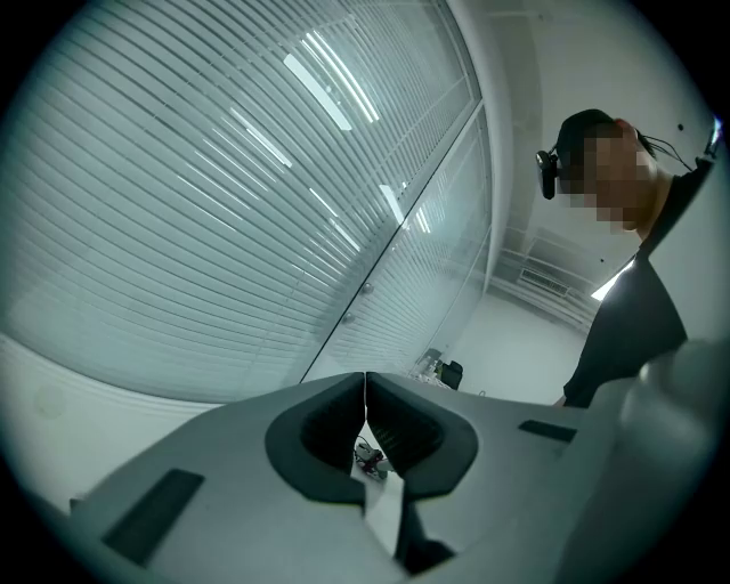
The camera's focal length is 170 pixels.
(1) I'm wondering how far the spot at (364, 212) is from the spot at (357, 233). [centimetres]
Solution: 5.8 centimetres
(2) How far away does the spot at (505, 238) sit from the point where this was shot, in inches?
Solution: 114.1 inches
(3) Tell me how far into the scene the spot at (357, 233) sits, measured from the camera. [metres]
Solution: 0.446 metres
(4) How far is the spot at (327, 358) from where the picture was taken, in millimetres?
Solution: 573 millimetres
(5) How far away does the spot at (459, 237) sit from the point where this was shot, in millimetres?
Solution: 1012 millimetres
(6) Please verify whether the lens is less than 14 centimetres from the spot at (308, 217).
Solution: No
